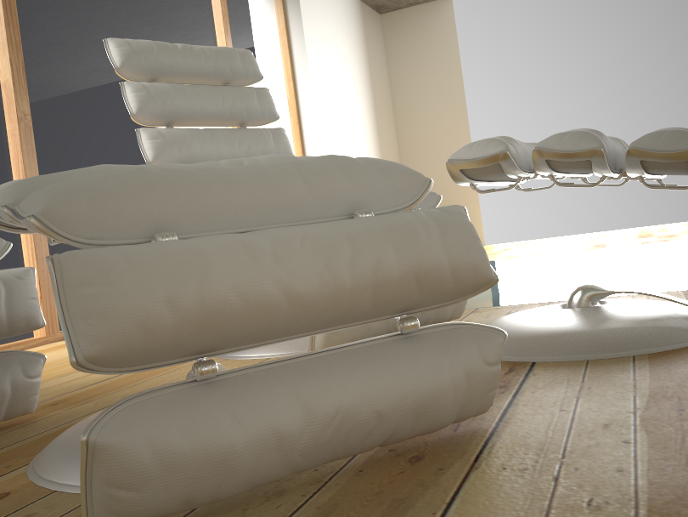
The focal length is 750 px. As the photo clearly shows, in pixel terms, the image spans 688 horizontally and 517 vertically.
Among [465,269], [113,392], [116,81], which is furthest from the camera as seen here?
[116,81]

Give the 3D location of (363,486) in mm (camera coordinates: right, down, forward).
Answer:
(22, 253, 846)

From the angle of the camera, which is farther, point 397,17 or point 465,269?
point 397,17

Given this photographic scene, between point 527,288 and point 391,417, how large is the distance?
1.97 meters

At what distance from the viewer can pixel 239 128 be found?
2.39 metres

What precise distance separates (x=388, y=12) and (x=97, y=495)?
7.37 m

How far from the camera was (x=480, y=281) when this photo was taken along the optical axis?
3.26 ft

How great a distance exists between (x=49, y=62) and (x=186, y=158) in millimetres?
1457

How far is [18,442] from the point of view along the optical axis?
129cm

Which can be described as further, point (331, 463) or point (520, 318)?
point (520, 318)

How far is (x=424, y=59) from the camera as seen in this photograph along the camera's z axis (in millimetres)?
7463

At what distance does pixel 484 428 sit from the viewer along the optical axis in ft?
3.33

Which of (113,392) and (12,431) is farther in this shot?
(113,392)

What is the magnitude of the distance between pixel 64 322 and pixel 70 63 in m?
3.00

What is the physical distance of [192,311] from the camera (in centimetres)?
76

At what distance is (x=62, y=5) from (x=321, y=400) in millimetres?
3126

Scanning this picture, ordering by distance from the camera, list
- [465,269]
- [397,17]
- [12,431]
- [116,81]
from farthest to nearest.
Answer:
1. [397,17]
2. [116,81]
3. [12,431]
4. [465,269]

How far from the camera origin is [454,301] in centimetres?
101

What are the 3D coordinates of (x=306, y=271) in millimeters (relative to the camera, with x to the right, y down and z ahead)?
(-42, 15, 840)

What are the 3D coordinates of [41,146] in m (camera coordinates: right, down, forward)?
(-1.29, -0.48, 3.16)

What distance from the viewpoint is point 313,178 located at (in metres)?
1.00

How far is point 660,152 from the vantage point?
128 centimetres

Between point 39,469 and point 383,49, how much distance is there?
697 centimetres
